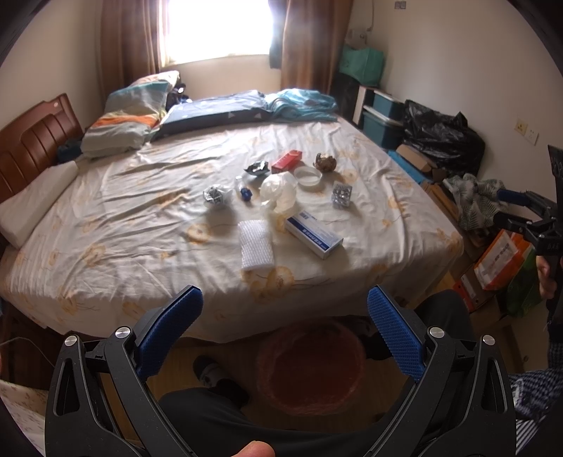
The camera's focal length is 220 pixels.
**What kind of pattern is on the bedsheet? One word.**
Floral

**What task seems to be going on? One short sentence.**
Someone seems to be using hand-held grippers to pick up or sort small items on a bed.

**How wide does the thing at 256,245 measure in inches? Digits only.**
2.8

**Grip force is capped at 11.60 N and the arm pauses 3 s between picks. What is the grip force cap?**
11.60 N

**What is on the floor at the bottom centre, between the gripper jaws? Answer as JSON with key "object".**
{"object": "round reddish plastic basin"}

